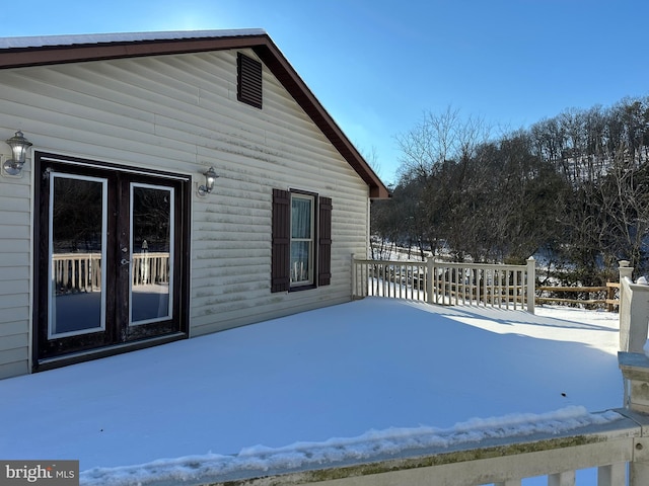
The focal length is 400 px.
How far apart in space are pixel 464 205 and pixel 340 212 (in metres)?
9.43

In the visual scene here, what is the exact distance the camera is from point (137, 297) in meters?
4.46

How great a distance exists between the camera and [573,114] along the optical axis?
20812 mm

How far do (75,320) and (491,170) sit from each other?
16.5 metres

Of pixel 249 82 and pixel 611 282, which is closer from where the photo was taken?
pixel 249 82

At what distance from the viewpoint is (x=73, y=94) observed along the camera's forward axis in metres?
3.83

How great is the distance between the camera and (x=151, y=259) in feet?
15.2

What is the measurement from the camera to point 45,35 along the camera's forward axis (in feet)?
11.3

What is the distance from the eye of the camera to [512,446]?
3.69 feet

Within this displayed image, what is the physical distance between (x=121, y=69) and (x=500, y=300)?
6.99 meters

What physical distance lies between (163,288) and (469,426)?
14.1ft

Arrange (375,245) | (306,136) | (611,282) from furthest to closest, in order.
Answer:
(375,245) → (611,282) → (306,136)

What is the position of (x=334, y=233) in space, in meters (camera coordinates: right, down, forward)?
(0.19, -0.19, 7.87)

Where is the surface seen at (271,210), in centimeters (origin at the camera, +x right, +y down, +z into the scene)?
(-84, -52, 630)

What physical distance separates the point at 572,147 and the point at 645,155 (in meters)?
3.88

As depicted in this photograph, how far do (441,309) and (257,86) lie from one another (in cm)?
493

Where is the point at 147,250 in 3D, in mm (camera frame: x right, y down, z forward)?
(-2038, 88, 4582)

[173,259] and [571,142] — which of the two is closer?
[173,259]

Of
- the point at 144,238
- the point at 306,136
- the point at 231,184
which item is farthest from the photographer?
the point at 306,136

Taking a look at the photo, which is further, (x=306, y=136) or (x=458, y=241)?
(x=458, y=241)

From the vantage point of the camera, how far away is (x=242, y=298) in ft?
19.1

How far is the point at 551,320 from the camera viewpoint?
6.59m

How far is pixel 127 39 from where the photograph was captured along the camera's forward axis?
155 inches
